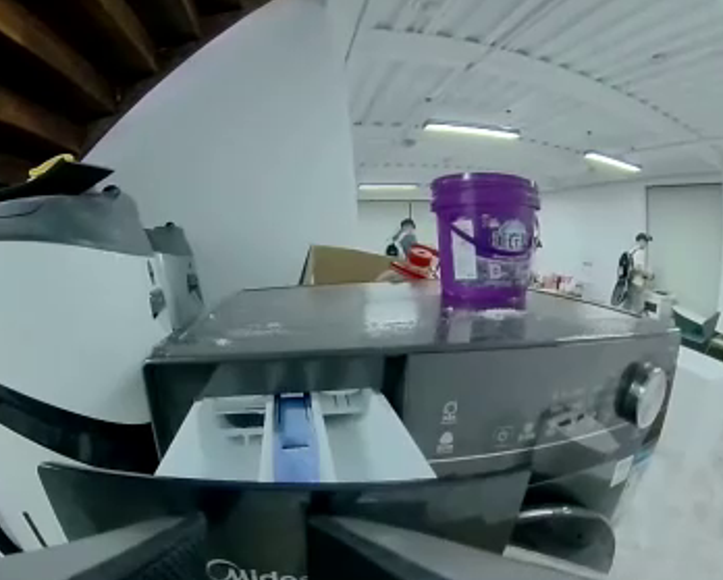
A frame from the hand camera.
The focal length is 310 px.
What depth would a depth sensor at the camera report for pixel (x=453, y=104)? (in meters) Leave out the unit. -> 3.9
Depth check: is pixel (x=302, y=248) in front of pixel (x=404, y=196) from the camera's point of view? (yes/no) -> yes
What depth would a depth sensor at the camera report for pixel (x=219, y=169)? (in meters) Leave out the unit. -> 1.5
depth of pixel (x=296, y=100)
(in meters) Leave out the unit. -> 1.7
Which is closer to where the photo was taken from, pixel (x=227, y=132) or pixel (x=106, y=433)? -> pixel (x=106, y=433)
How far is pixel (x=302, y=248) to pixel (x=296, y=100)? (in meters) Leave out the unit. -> 0.8
